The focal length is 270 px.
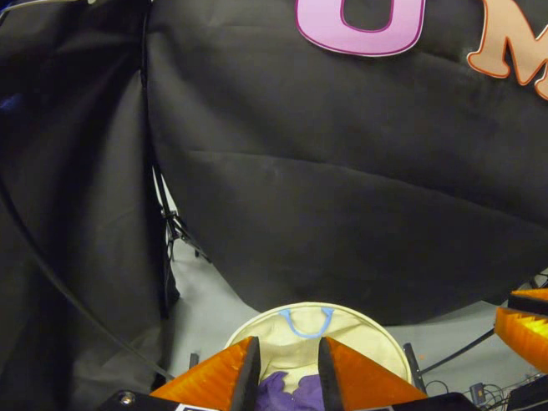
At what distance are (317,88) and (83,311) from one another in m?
0.696

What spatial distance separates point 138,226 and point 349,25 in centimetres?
73.0

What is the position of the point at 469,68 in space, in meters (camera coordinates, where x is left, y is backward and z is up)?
(-0.395, -0.371, 0.340)

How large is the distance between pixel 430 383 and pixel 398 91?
1075 mm

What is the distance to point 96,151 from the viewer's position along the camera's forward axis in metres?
0.492

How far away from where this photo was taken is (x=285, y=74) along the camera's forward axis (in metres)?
0.507

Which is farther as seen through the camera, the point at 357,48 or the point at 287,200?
the point at 287,200

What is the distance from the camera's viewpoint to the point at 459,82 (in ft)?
1.327

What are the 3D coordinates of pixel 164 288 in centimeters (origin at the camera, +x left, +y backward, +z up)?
(36.1, -78.0, -29.9)

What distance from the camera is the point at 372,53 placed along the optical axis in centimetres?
44.0

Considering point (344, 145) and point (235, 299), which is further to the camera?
point (235, 299)

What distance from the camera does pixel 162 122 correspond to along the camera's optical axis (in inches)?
23.61

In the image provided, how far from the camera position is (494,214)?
0.523 m

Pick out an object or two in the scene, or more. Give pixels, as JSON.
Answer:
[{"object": "round cream laundry hamper", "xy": [269, 320]}, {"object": "thin black cable", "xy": [8, 205]}, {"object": "purple garment", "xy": [290, 408]}]

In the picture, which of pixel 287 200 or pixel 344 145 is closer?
pixel 344 145

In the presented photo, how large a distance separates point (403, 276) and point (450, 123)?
19.21 inches

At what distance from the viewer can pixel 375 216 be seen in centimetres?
60.3

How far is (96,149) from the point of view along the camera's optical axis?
19.31 inches
